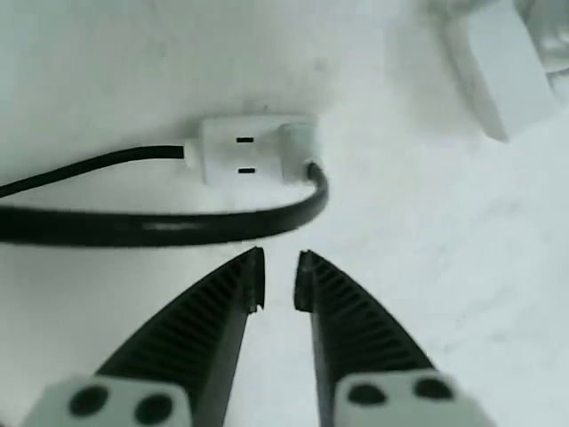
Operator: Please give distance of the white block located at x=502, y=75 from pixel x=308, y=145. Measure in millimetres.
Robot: Around 75 mm.
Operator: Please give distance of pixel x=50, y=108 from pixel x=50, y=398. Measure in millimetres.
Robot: Around 137 mm.
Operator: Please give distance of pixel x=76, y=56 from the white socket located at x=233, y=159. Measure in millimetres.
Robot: Around 76 mm.
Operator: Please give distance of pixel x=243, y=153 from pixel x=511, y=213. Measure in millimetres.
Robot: Around 125 mm.
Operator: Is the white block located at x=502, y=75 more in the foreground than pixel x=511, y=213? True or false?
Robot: True.
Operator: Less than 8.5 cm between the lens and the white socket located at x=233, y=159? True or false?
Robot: False.
